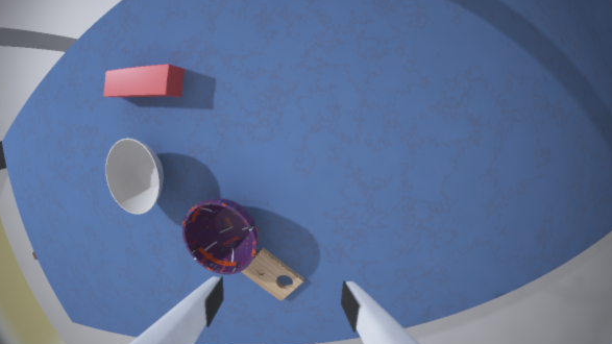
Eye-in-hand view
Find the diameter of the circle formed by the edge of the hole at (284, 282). 27 mm
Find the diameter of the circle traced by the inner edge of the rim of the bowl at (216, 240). 97 mm
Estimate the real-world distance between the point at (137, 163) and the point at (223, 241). 191 mm
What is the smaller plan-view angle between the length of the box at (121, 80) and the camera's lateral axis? 8°
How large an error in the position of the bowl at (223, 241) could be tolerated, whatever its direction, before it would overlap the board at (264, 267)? 17 mm
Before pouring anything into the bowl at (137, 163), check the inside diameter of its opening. 109 mm
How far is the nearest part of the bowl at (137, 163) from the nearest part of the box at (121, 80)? 62 mm
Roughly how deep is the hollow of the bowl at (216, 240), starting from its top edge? 52 mm
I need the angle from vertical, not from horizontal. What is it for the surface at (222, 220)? 90°
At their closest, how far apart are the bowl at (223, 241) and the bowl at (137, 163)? 51 mm
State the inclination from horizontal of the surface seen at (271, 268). 0°
